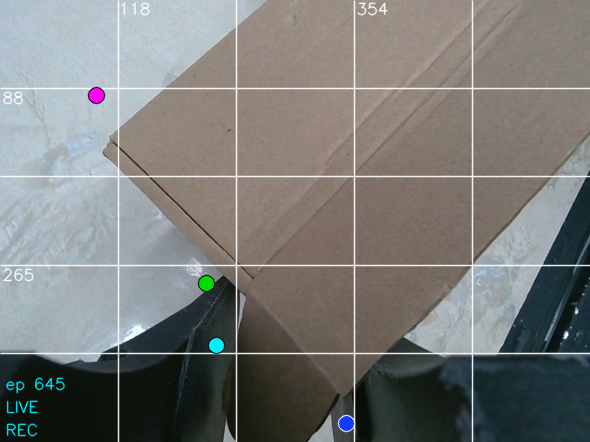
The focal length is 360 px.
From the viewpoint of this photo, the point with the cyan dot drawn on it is 99 mm away.
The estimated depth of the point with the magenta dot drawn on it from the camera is 262 mm.
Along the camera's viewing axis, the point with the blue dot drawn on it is 77 mm out.
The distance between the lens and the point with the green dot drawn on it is 249 mm.
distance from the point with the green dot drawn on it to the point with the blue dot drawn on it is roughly 188 mm
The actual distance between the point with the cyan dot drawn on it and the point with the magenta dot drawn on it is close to 243 mm.
